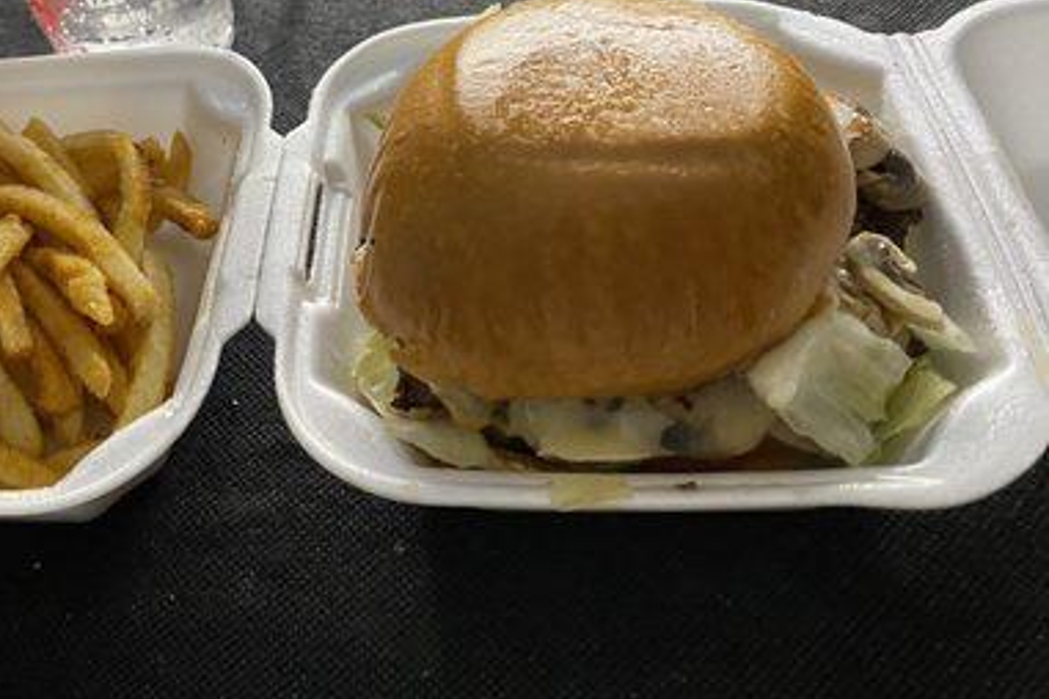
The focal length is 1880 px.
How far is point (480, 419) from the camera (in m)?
0.417
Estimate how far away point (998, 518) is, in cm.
43.3
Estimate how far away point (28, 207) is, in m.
0.481
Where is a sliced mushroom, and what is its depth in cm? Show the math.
Position in the image: (890, 282)
Endpoints: (854, 238), (937, 328)
Size in the image = sqrt((937 - 854)^2 + (328 - 238)^2) = 122 px
Actual size ≈ 2.7 cm
Depth = focal length * actual size / size in the image = 1880 * 2.7 / 122 = 41.6 cm
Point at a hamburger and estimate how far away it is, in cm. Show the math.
Position in the image: (640, 251)
Endpoints: (364, 196), (965, 339)
Size in the image = sqrt((965 - 364)^2 + (339 - 196)^2) = 618 px
Actual size ≈ 13.2 cm
Depth = focal length * actual size / size in the image = 1880 * 13.2 / 618 = 40.2 cm
